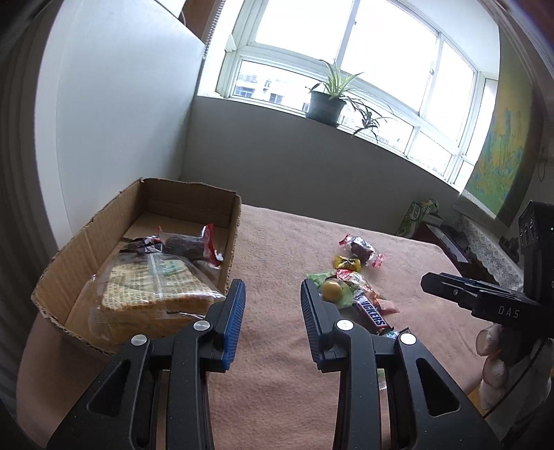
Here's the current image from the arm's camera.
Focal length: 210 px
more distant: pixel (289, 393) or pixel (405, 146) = pixel (405, 146)
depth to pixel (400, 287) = 33 cm
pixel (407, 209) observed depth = 98 cm
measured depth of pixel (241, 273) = 27 cm
